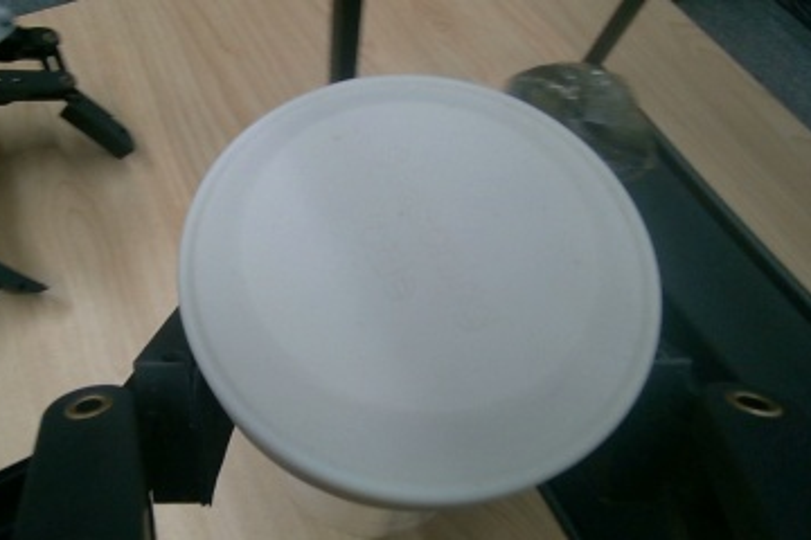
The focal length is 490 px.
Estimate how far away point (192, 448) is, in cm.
7.4
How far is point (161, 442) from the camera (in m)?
0.07
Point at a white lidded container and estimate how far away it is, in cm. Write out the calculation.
Position in the image: (422, 280)
Edge pixels: (181, 292), (658, 292)
Size in the image = 658 - 181 = 477 px
Physical size ~ 7.2 cm
Depth = focal length * physical size / size in the image = 490 * 7.2 / 477 = 7.4 cm
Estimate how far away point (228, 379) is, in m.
0.07
